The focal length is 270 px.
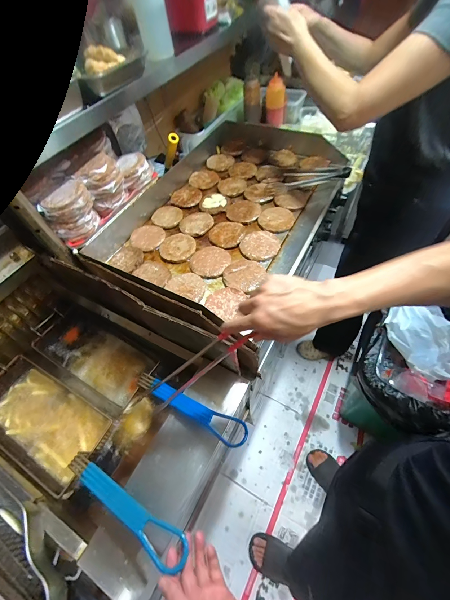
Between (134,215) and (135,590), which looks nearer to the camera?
(135,590)

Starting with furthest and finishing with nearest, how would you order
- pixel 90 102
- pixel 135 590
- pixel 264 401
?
1. pixel 264 401
2. pixel 90 102
3. pixel 135 590

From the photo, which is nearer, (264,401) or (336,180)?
(336,180)

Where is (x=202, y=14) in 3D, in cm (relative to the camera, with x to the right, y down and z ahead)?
(-6.4, -81.7, 77.6)

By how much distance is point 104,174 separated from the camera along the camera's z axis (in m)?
0.638

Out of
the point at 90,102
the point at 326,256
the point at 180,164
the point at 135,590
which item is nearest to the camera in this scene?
the point at 135,590

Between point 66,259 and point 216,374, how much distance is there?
441 millimetres

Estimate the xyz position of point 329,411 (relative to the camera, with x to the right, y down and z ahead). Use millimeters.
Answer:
(491, 521, 1272)

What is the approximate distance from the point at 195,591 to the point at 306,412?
3.352ft

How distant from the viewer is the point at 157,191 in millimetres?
818

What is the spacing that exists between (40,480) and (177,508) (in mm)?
314

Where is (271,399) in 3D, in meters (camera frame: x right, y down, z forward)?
(0.227, 0.482, 1.317)

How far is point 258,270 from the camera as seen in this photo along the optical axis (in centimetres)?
65.2

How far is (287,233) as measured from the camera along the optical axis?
72.9 centimetres

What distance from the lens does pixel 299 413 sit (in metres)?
1.280

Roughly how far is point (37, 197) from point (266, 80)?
3.813 ft

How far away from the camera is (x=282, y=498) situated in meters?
1.092

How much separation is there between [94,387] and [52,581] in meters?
0.348

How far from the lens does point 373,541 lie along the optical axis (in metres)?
0.341

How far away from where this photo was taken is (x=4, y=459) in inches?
21.65

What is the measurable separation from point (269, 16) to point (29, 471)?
1094 mm

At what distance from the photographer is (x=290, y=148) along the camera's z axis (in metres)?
0.905
